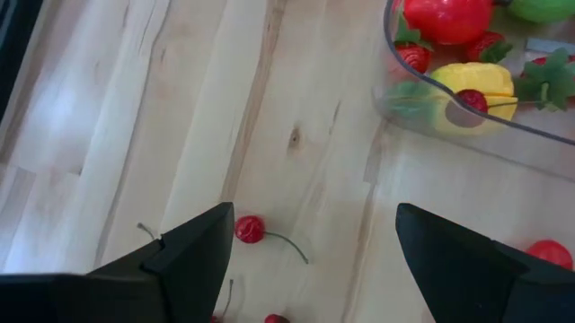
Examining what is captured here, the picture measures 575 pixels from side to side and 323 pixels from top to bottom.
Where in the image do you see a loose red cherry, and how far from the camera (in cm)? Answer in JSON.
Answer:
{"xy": [250, 230], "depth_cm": 21.9}

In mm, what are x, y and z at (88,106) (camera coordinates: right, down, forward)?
(-186, -53, 265)

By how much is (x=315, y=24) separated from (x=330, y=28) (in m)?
0.013

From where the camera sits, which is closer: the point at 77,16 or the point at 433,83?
the point at 433,83

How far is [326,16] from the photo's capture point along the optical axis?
248 mm

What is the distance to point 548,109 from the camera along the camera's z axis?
219 mm

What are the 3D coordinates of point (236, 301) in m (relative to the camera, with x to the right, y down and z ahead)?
(-0.043, 0.110, 0.232)

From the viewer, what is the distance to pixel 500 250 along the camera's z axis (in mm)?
69

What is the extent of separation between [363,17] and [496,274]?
23.5 cm

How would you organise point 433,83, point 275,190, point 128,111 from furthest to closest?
point 128,111 → point 275,190 → point 433,83

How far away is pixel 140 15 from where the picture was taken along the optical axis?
0.269 metres

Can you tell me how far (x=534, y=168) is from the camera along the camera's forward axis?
216mm

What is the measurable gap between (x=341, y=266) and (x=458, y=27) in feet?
0.622

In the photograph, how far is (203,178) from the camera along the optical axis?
0.246m

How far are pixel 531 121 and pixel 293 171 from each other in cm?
18.7

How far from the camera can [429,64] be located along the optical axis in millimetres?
223

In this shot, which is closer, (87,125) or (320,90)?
(320,90)

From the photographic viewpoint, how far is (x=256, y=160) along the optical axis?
0.794ft
